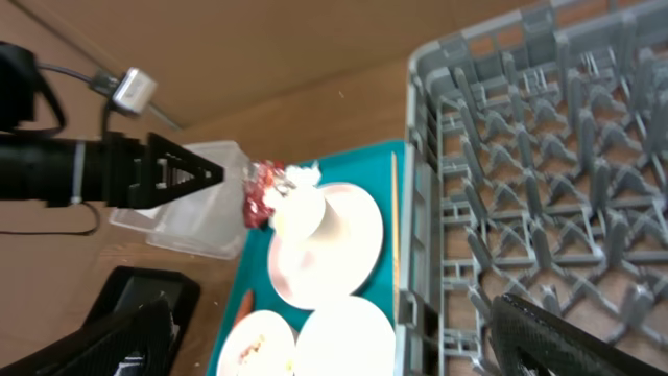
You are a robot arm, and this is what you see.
Vertical direction in the photo, the white bowl located at 263,325 to the teal tray located at 360,166: up.
In the image, the sideways direction toward the white bowl located at 263,325 for the gripper is left.
Looking at the teal tray located at 360,166, you'd find the gripper off to the left in this shot.
Looking at the image, the teal tray located at 360,166 is positioned relative to the round white plate located at 330,273 in this vertical direction: up.
